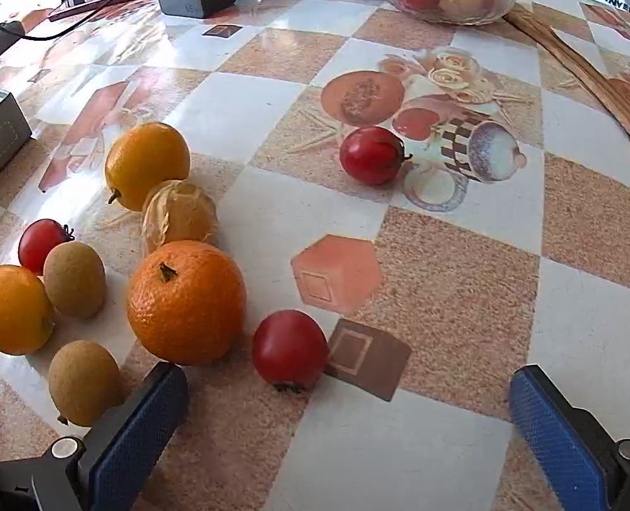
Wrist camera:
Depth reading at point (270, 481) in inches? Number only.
3.9
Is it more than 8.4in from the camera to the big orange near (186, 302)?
no
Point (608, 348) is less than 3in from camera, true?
no
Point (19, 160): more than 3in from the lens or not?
yes
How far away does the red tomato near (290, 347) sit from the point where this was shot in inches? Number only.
4.0
